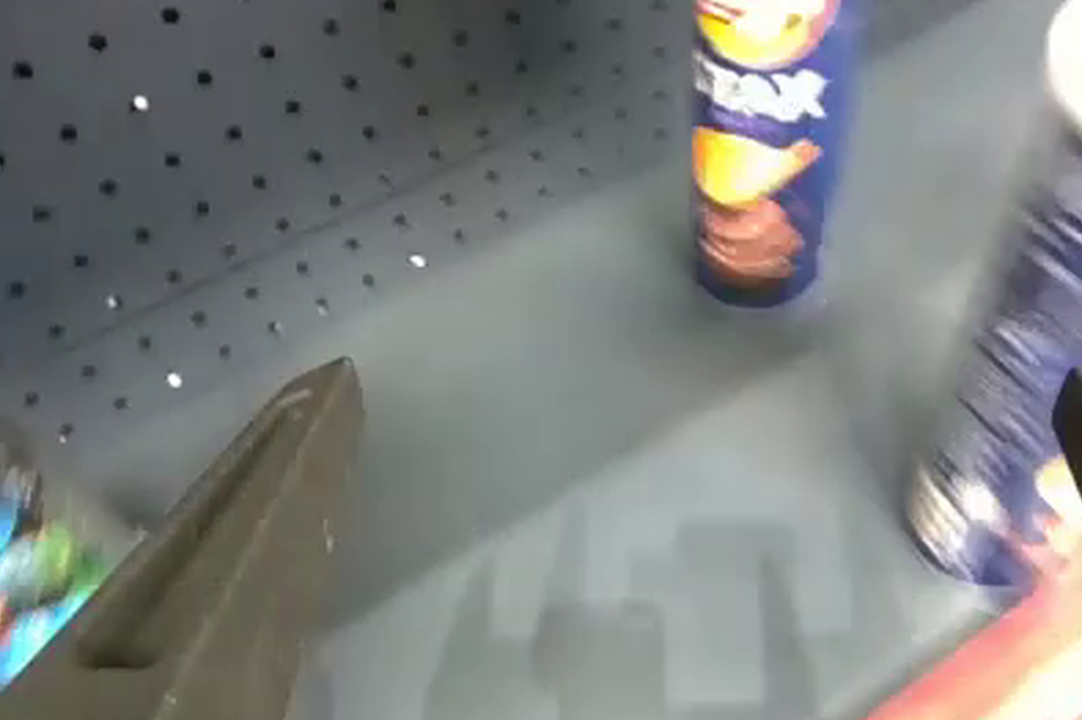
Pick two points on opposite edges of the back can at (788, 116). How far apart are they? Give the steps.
Actual size ≈ 6.0 cm
Edges: (695, 113), (849, 118)
Size in pixels = √((849 - 695)² + (118 - 113)²) = 154 px
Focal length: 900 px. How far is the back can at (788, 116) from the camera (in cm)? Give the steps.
Distance from the camera = focal length × actual size / size in pixels = 900 × 6.0 / 154 = 35.1 cm
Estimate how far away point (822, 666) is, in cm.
33.0
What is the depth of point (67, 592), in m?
0.283
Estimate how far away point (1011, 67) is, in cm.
53.1
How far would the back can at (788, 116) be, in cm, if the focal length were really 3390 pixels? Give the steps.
Distance from the camera = focal length × actual size / size in pixels = 3390 × 6.0 / 154 = 132.1 cm
